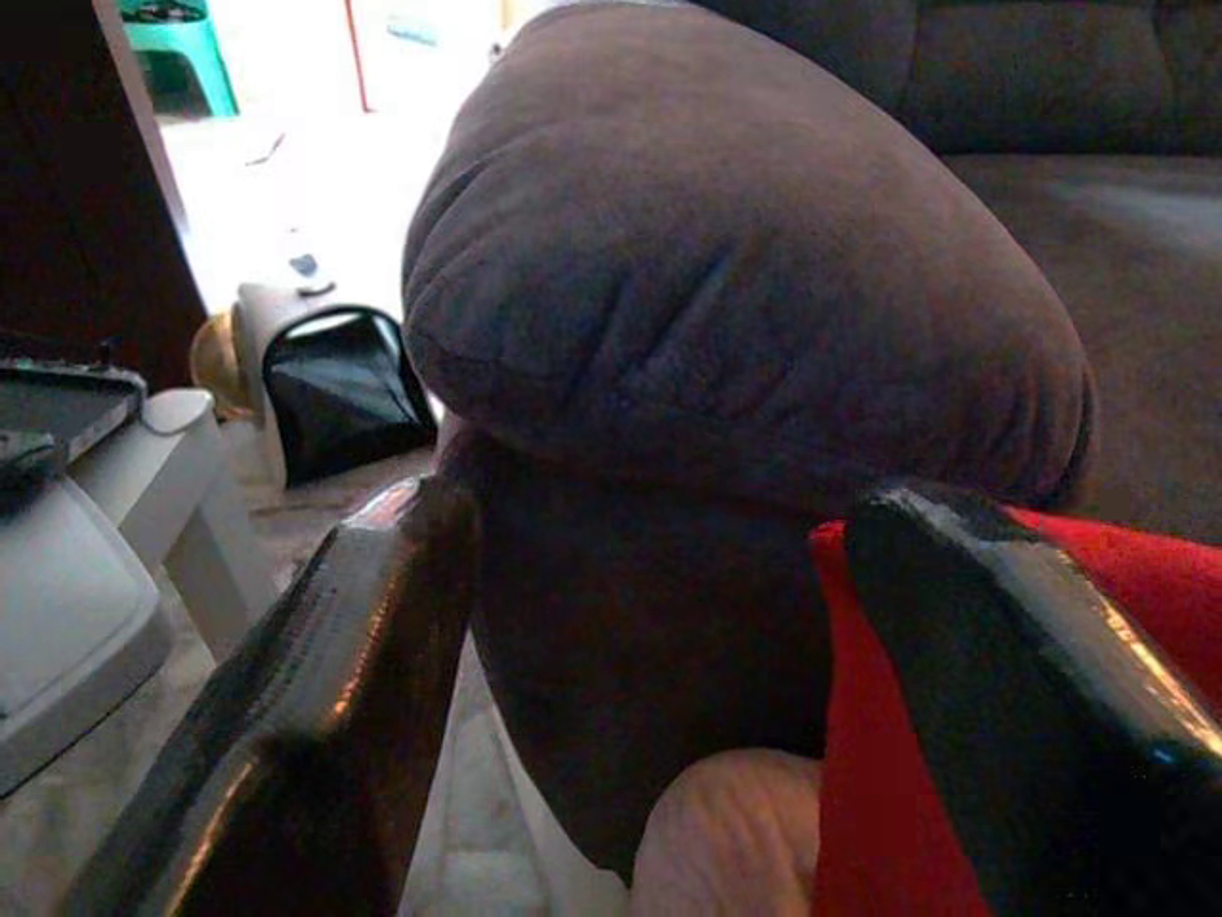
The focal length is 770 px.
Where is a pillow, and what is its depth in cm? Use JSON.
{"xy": [694, 272], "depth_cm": 21.9}
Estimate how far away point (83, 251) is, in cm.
96.0
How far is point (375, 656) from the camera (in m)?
0.06
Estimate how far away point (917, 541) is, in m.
0.09
